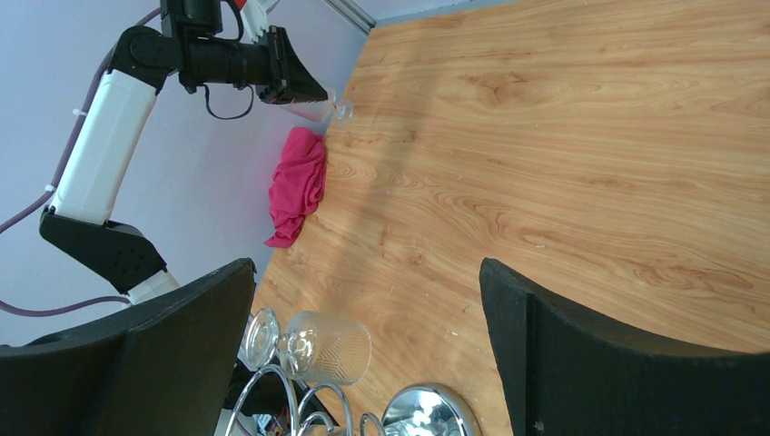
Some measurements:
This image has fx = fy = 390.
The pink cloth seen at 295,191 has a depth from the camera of 82 cm.
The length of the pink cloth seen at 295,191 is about 26 cm.
